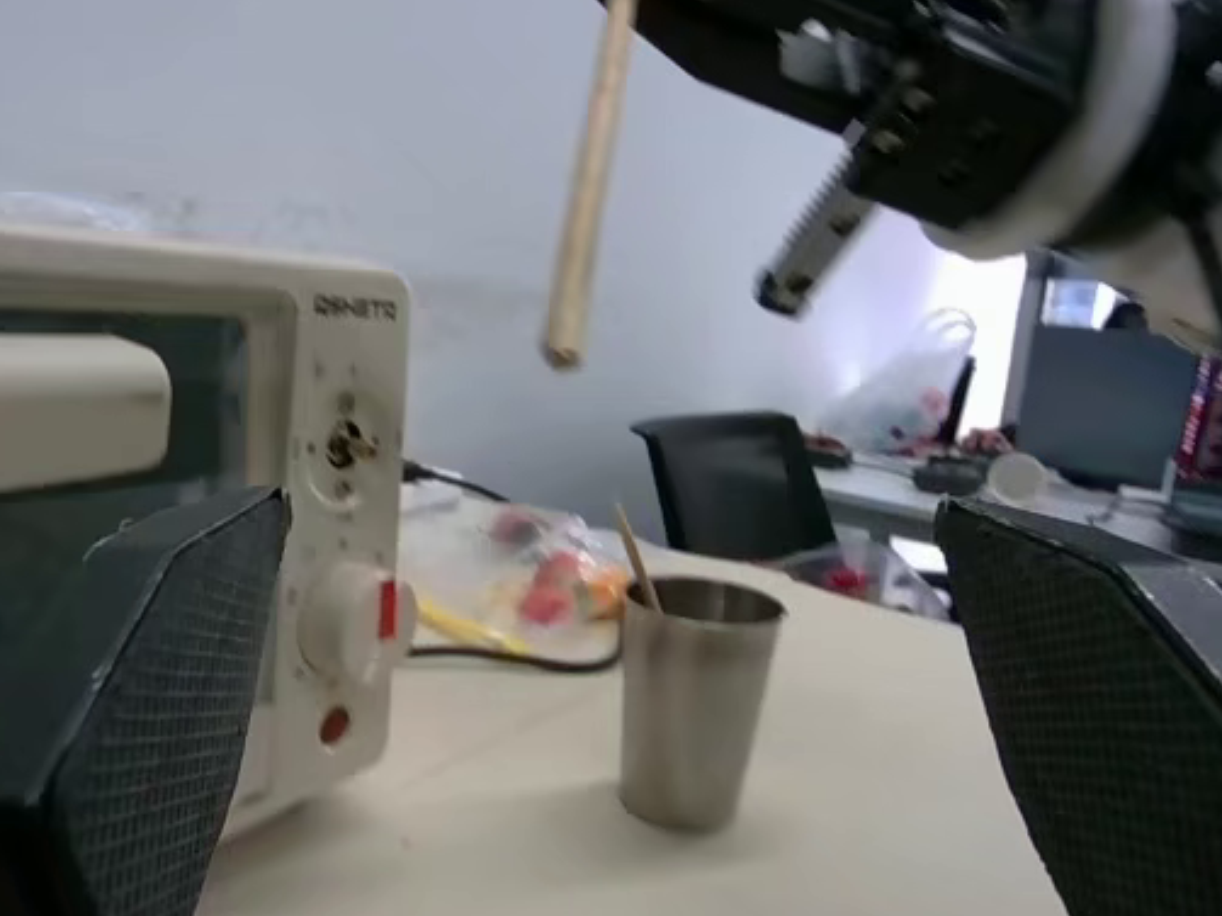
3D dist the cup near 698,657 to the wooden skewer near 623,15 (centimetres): 23.9
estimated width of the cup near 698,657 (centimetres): 5.3
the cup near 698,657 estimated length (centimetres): 10.1
